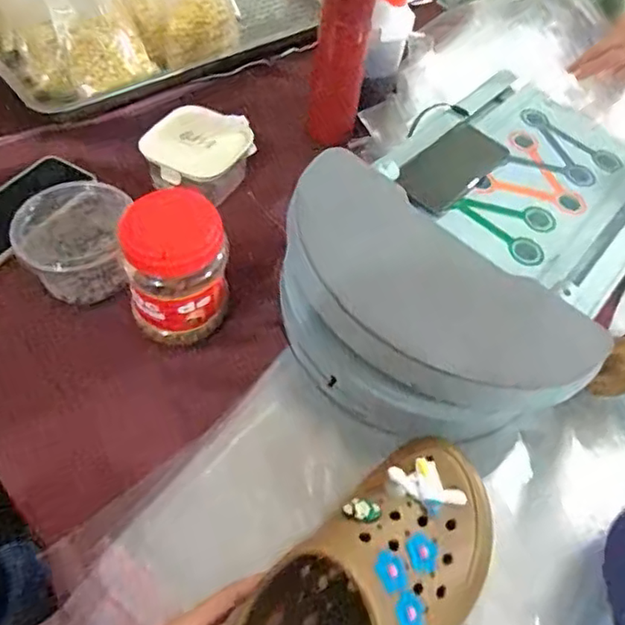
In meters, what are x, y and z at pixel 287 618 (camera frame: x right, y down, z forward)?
(-0.016, 0.211, 0.456)

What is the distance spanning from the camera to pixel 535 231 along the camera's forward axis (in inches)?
24.89

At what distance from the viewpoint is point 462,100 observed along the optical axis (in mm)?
743

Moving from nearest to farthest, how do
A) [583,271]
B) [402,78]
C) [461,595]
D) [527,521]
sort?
[461,595]
[527,521]
[583,271]
[402,78]

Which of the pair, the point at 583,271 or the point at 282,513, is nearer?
the point at 282,513

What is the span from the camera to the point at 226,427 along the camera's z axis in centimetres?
54.5

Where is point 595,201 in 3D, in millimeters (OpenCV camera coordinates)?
(331, -131, 658)

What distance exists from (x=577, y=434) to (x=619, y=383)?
6.3 centimetres

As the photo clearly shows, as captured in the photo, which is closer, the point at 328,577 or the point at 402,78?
the point at 328,577

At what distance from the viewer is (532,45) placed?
781 millimetres

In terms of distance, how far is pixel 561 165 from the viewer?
689mm

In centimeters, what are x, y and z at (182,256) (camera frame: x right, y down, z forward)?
(-10.6, -4.9, 49.2)

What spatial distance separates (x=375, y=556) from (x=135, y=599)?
186mm

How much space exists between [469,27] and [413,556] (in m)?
0.714

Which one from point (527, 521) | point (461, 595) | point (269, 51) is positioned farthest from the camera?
point (269, 51)

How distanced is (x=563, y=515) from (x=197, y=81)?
685 mm

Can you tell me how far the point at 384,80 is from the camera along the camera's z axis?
764 mm

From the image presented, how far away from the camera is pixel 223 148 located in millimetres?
660

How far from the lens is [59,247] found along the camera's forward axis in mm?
602

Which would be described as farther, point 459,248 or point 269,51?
point 269,51

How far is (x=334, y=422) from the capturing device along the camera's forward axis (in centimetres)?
54.5

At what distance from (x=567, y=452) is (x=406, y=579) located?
0.724 ft

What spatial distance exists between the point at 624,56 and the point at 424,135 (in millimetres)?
314
